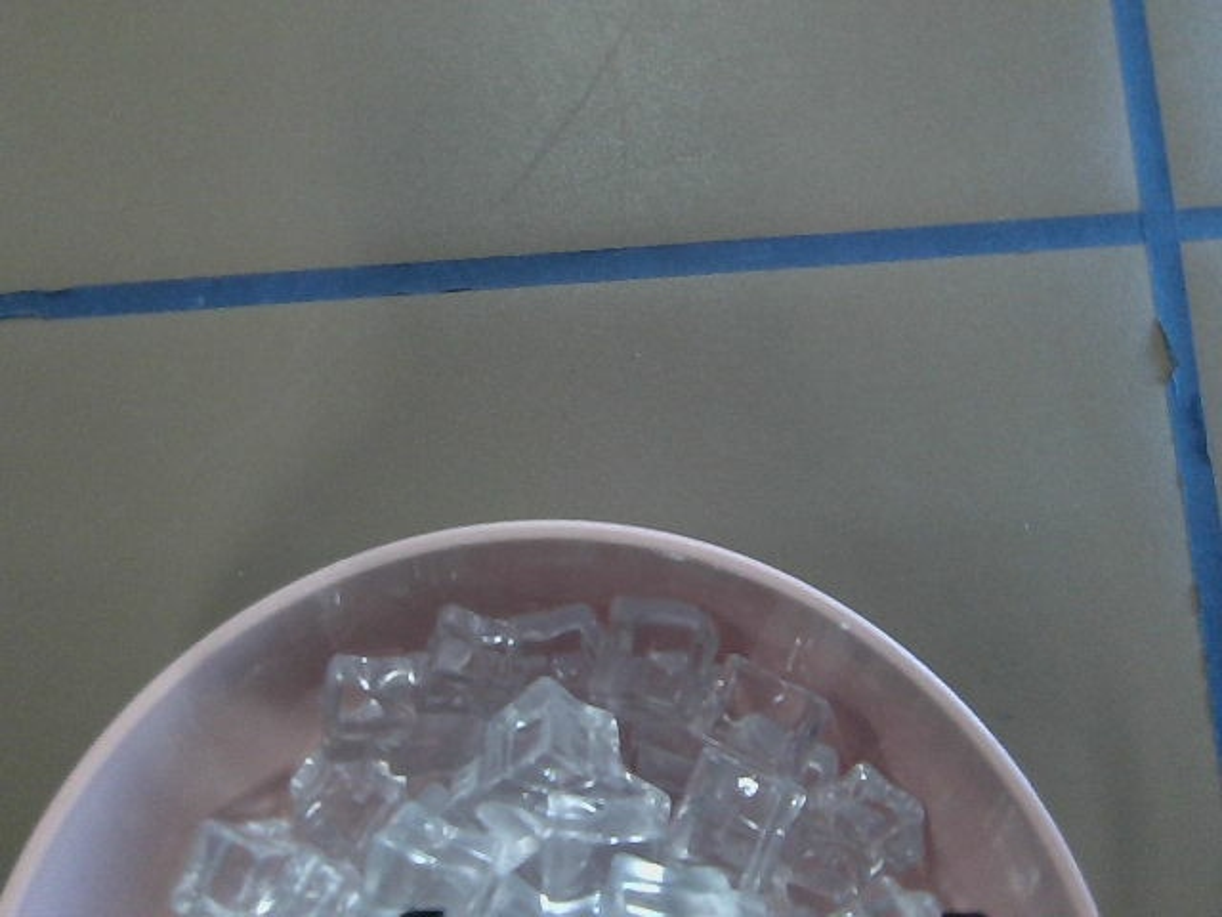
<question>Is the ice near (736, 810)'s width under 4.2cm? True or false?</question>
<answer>True.</answer>
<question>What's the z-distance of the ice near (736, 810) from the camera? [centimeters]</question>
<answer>19.2cm from the camera.</answer>
